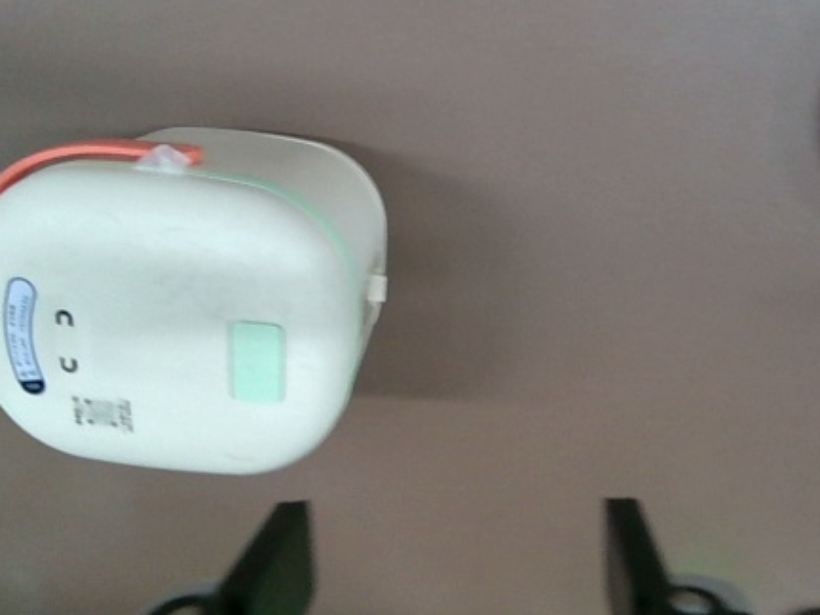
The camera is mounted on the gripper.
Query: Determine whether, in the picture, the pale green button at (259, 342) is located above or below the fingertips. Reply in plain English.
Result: The pale green button at (259, 342) appears above the fingertips in the picture.
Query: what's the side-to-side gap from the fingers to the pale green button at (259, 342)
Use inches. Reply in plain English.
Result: Lining my fingers up with the pale green button at (259, 342) takes a sideways move of 4.5 inches to the left.
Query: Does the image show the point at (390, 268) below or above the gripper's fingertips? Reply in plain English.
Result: The point at (390, 268) appears above the gripper's fingertips in the image.
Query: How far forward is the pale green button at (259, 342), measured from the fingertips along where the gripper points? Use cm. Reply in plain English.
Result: Along the tool axis, the pale green button at (259, 342) sits beyond the tool tip by 20.2 centimetres.
